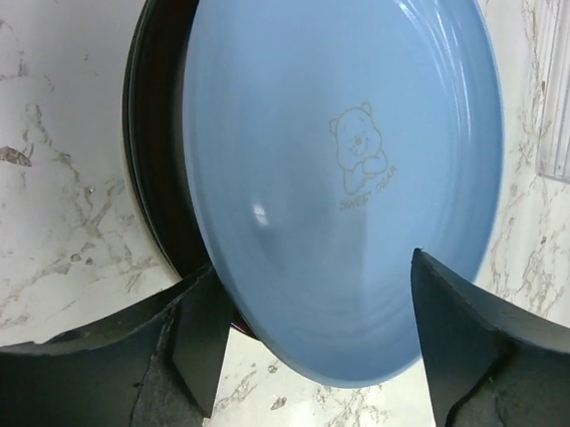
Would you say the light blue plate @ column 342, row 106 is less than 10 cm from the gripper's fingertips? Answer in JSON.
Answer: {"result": true}
